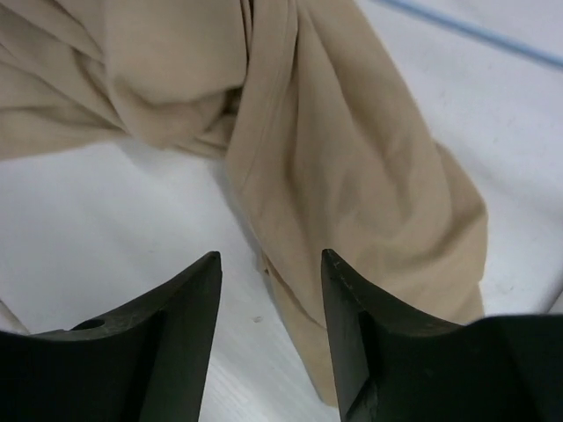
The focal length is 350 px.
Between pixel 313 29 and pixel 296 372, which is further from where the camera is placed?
pixel 296 372

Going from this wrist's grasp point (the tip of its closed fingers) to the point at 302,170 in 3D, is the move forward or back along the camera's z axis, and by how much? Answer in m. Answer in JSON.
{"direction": "forward", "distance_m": 0.051}

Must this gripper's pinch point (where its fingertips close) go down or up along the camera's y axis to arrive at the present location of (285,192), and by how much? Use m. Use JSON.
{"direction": "up", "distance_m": 0.032}

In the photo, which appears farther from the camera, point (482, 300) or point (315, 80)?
point (482, 300)

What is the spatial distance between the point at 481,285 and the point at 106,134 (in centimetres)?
28.1

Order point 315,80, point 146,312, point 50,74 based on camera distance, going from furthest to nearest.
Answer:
1. point 50,74
2. point 315,80
3. point 146,312

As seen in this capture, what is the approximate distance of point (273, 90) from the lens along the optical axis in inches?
7.66

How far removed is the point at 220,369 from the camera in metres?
0.23

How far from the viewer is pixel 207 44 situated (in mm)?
166

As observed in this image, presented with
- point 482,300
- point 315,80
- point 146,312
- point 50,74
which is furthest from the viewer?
point 482,300

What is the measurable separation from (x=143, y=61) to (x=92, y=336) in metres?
0.14

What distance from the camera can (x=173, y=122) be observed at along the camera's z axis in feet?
0.67

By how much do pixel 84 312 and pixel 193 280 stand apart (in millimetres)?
168

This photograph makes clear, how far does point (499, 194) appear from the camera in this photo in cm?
25.2

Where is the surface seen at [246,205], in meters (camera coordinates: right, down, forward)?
(-0.022, -0.005, 0.209)

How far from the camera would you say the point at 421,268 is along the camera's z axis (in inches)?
8.54

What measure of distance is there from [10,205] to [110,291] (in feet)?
0.30

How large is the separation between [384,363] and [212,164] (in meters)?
0.21

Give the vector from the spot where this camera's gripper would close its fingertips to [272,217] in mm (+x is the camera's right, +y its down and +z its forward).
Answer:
(-1, -17, 59)

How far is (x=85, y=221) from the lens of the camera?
237 mm

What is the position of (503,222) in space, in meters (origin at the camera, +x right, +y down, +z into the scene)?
(0.160, 0.007, 0.249)

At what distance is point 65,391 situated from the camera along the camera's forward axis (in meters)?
0.05

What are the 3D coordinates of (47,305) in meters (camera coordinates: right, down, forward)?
(-0.157, 0.061, 0.229)

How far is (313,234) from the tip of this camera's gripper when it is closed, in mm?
55

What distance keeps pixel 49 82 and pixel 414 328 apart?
25.4cm

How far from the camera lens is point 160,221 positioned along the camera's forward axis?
0.24 meters

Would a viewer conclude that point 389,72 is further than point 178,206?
No
